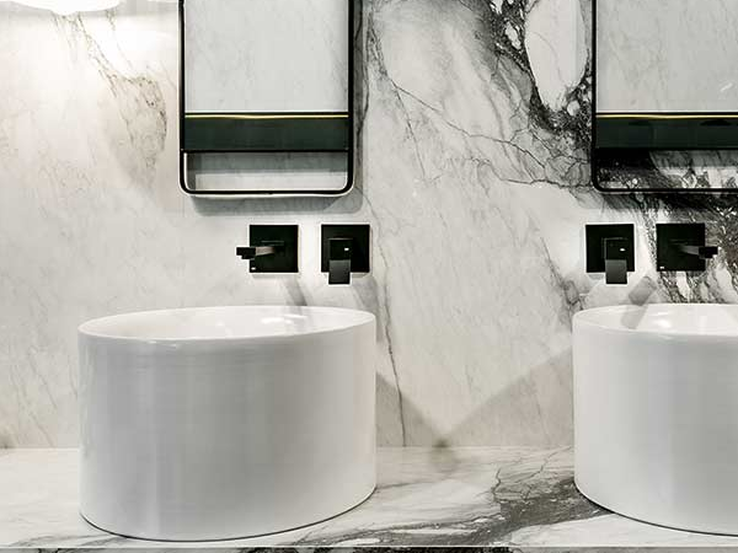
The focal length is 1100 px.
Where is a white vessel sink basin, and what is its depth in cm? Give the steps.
Position in the image: (225, 419)
Opposite edges: (83, 439), (373, 398)
Apparent span = √((373 − 83)² + (439 − 398)²) = 293 px
Real span ≈ 36.8 cm
Depth = focal length × real span ÷ apparent span = 1100 × 36.8 ÷ 293 = 138.2 cm
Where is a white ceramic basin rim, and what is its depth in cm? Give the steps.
Position in the image: (225, 323)
Opposite edges: (79, 328), (373, 316)
Apparent span = √((373 − 79)² + (328 − 316)²) = 294 px
Real span ≈ 45.4 cm
Depth = focal length × real span ÷ apparent span = 1100 × 45.4 ÷ 294 = 169.9 cm
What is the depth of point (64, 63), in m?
1.76
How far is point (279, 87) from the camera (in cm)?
175.0
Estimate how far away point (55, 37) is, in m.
1.76
